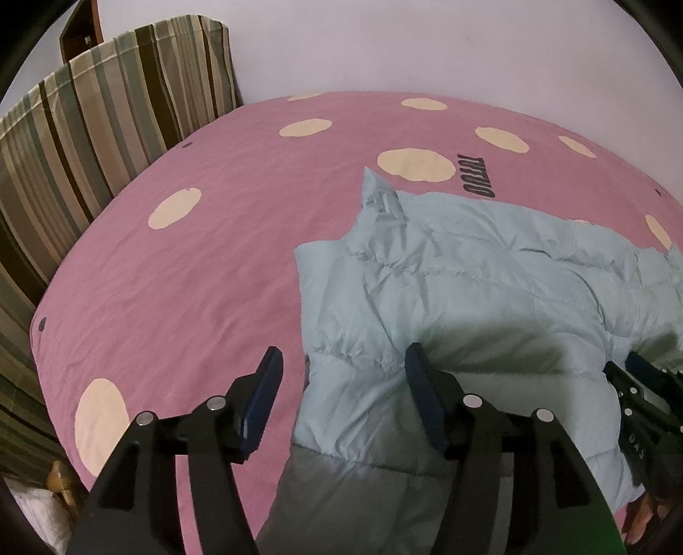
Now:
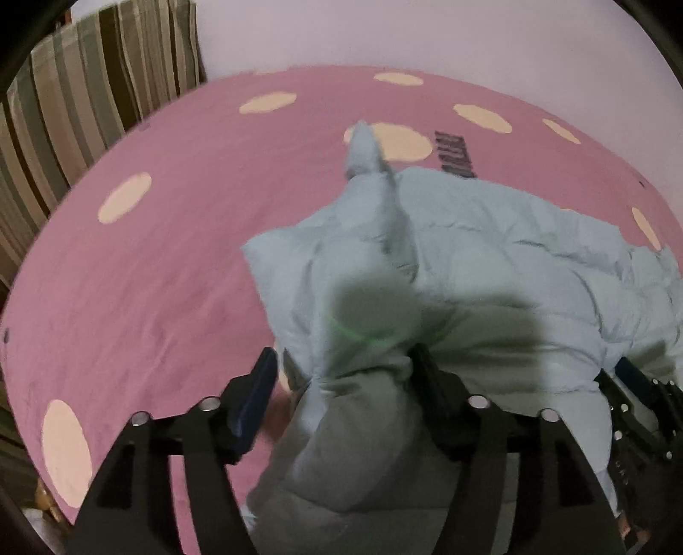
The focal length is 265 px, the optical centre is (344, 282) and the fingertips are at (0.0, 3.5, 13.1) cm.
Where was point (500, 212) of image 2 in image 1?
[504, 225]
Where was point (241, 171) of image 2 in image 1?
[290, 187]
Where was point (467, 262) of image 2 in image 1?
[475, 268]
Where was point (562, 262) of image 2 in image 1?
[563, 265]
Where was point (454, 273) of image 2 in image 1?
[463, 277]
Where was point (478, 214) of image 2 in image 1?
[486, 227]
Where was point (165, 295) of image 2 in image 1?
[229, 283]
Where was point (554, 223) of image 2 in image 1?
[553, 232]
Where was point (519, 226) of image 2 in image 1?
[521, 236]
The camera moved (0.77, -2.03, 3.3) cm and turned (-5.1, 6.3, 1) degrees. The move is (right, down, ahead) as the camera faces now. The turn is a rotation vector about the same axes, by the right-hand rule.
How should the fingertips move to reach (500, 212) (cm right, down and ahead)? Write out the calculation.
In image 1: (504, 225)
Lens distortion: too large to triangulate
Depth ≈ 17.2 cm
Right of the camera ≈ 11.9 cm
Down from the camera ≈ -5.4 cm
From the fingertips = (right, down, depth) − fingertips = (11.9, -5.4, 17.2) − (0.0, 3.5, 13.1) = (11.9, -8.9, 4.1) cm
If I closed now, would that point be between the fingertips? no
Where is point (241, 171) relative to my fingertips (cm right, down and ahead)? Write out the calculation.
In image 1: (290, 187)
Lens distortion: too large to triangulate
Depth ≈ 22.7 cm
Right of the camera ≈ -10.0 cm
Down from the camera ≈ -10.8 cm
From the fingertips = (right, down, depth) − fingertips = (-10.0, -10.8, 22.7) − (0.0, 3.5, 13.1) = (-10.0, -14.3, 9.6) cm
If I closed now, would that point be between the fingertips? no
